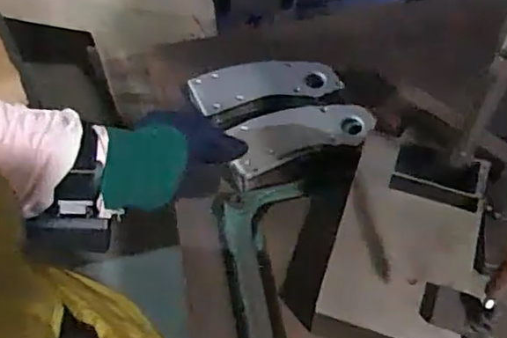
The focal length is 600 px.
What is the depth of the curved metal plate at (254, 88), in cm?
73.6
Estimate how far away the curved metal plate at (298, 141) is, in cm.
68.7
